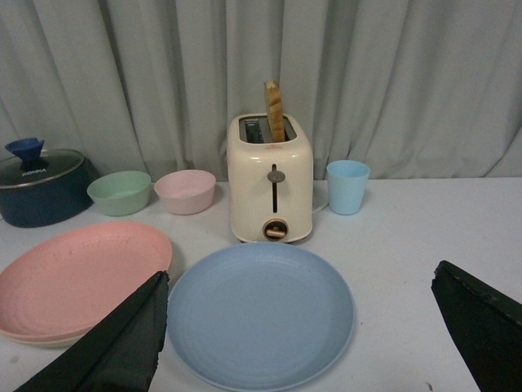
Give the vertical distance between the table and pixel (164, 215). 0.0 cm
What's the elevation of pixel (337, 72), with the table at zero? 23.0 cm
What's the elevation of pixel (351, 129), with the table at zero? 12.4 cm
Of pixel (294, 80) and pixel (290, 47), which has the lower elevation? pixel (294, 80)
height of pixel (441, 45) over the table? 27.1 cm
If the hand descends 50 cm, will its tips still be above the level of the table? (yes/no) no
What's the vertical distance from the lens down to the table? 33.8 cm
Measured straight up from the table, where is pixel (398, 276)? 0.0 cm
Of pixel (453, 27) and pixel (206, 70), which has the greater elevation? pixel (453, 27)
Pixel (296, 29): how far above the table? 30.3 cm
